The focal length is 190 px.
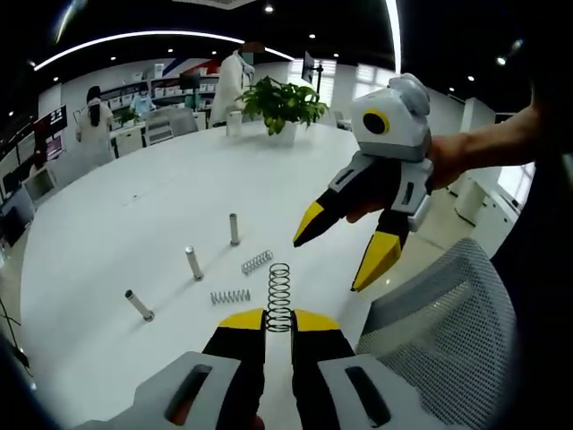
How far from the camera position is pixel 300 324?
0.08 m

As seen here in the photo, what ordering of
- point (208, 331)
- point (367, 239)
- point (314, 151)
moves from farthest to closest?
point (314, 151)
point (367, 239)
point (208, 331)

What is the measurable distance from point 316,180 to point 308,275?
0.35 metres

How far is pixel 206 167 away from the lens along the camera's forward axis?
56.7 cm

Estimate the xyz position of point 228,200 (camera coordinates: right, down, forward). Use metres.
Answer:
(-0.121, -0.053, 0.418)

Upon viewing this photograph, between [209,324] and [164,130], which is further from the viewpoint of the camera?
[164,130]

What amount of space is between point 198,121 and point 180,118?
0.65 m

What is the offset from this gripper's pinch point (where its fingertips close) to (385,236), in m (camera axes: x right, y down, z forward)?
(0.072, -0.049, 0.008)

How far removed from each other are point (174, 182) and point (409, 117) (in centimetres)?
55.3

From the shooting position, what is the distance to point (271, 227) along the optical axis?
1.170 ft

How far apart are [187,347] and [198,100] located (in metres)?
4.43

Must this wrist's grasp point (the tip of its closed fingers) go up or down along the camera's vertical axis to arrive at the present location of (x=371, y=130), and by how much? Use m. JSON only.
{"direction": "up", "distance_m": 0.145}

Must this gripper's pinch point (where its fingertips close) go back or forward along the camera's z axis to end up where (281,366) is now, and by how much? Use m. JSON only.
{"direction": "forward", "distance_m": 0.050}

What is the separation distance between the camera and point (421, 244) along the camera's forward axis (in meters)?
1.63

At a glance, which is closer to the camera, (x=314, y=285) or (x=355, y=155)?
(x=355, y=155)

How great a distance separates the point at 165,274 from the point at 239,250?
0.13 meters

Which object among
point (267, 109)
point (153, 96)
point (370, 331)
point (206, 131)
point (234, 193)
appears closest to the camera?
point (370, 331)

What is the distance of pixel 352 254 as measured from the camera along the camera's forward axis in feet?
1.03

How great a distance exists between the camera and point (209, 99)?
441.1cm

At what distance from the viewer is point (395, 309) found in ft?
0.67

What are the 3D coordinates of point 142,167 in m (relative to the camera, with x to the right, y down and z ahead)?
(-0.539, -0.216, 0.568)

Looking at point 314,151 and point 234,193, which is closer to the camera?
point 234,193

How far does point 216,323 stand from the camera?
0.653 ft

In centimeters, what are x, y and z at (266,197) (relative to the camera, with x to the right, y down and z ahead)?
(-3.6, -6.1, 44.2)

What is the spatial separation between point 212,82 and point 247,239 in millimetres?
5988

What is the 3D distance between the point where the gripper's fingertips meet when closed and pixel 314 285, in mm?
154

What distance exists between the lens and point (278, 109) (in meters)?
0.69
